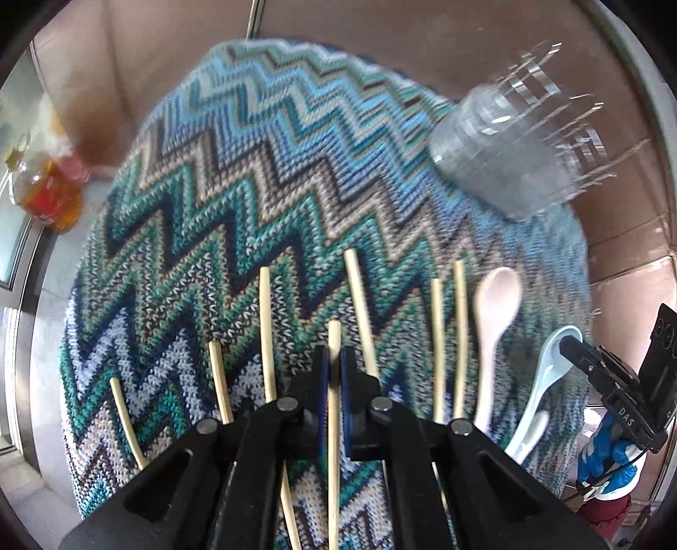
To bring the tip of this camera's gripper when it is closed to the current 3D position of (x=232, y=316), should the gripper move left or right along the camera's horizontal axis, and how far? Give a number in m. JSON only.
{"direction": "left", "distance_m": 0.054}

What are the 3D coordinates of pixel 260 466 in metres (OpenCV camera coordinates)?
(-0.018, 0.044, 0.050)

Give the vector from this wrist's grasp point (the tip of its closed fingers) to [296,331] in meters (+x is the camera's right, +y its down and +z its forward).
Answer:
(-0.021, -0.010, 0.007)

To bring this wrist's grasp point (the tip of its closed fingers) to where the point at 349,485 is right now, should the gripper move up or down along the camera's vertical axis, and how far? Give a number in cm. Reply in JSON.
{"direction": "down", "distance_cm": 8.7}

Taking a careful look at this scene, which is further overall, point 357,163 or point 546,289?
point 546,289

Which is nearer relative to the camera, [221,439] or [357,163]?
[221,439]

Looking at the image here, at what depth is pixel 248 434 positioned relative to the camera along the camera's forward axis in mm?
61

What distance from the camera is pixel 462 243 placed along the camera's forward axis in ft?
0.622

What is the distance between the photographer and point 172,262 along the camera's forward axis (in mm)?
124

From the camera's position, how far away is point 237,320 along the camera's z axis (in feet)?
0.425

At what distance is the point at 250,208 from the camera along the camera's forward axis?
144mm

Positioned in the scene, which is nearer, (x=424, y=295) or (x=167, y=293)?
(x=167, y=293)

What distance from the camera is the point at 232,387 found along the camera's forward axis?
4.76 inches

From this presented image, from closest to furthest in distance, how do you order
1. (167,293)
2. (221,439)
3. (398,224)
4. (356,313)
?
(221,439)
(167,293)
(356,313)
(398,224)

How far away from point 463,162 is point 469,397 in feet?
0.613

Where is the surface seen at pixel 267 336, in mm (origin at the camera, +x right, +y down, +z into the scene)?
(-35, 27, 130)

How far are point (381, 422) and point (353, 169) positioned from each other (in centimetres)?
16.1

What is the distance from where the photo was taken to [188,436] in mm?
56

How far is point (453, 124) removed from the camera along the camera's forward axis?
0.561 feet

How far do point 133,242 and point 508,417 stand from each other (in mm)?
312

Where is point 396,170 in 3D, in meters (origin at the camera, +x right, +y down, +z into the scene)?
(0.048, -0.089, 0.186)

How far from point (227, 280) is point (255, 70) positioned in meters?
0.202

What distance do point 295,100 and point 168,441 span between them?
0.257 meters

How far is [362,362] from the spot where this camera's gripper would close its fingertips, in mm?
24

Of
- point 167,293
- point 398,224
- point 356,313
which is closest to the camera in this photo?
point 167,293

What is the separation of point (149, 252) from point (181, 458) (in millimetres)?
116

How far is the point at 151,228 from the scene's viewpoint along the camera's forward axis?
0.397 ft
